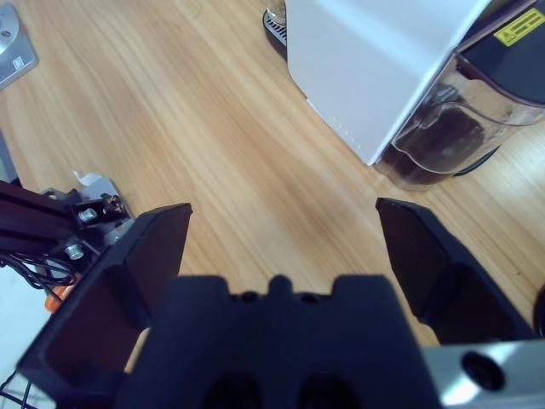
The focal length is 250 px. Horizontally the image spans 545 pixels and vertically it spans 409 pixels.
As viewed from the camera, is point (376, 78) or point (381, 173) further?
point (381, 173)

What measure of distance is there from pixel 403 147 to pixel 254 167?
17.3 cm

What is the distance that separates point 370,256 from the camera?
29.2cm

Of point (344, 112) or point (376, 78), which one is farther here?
point (344, 112)

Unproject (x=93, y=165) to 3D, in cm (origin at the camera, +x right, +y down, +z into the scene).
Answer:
(-25.0, -6.8, 33.7)

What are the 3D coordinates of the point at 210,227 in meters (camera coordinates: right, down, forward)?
(-0.084, 0.014, 0.309)

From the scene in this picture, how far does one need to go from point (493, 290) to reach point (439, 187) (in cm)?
28.6

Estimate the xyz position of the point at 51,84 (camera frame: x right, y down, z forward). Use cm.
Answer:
(-34.9, -20.2, 37.5)

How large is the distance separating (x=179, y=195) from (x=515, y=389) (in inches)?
13.06

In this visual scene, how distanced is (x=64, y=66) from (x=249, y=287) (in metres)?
0.45

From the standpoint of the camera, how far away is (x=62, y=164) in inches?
13.40

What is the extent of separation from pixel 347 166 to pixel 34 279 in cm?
35.6

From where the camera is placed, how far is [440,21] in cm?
15.0

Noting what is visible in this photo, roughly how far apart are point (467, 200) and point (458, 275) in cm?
28.8

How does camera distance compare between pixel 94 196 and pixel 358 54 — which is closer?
pixel 358 54

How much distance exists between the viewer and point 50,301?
266 millimetres

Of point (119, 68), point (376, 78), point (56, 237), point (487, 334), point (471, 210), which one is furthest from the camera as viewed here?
point (119, 68)

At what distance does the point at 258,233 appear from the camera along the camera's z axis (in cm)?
30.5

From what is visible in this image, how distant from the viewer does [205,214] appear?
0.31 metres

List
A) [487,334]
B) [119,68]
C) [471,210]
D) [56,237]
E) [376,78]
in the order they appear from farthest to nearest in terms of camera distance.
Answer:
[119,68] → [471,210] → [56,237] → [376,78] → [487,334]

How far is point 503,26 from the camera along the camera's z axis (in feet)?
0.52

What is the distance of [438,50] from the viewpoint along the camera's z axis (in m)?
0.16

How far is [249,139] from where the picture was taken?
336mm
